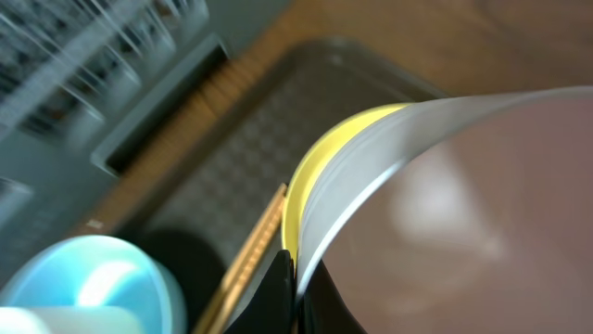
- Where along the depth axis is pixel (x=548, y=22), counting from the camera?
- around 27.0 centimetres
- Could you check which is nearer to the camera, pixel (x=95, y=128) or pixel (x=443, y=44)?
- pixel (x=95, y=128)
- distance pixel (x=548, y=22) and pixel (x=95, y=128)
- around 39.6 centimetres
- how about pixel (x=240, y=214), is it farther than 30 centimetres from the camera
- no
- How much distance separates the camera from pixel (x=552, y=78)?
- around 25.1 centimetres
- How far is pixel (x=150, y=223) from where the picture was taken?
- around 24.8 centimetres
- Is the camera more than 47 centimetres away from pixel (x=574, y=25)?
- no
